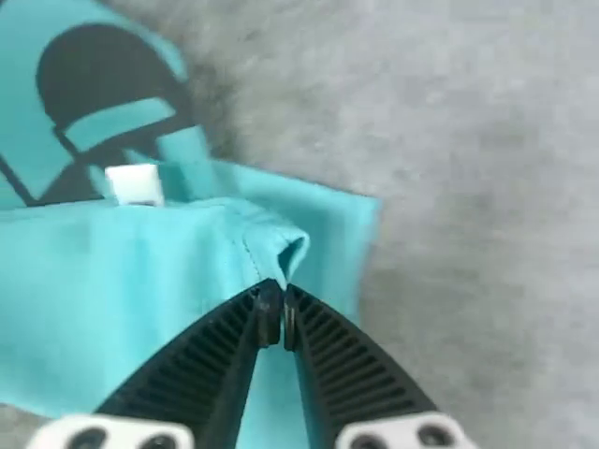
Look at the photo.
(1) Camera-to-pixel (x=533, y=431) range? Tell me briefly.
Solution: Somewhere near 8.4 in.
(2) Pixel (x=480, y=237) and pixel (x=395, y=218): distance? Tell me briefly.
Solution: Just about 1.6 in.
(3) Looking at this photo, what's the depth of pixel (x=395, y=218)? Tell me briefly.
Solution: Maybe 7.1 in.
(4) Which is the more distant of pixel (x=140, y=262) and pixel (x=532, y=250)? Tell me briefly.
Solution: Probably pixel (x=532, y=250).
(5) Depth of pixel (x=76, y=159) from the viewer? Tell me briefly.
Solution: Somewhere near 5.7 in.
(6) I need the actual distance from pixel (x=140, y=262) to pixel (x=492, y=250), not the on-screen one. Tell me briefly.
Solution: They're about 5.8 in apart.
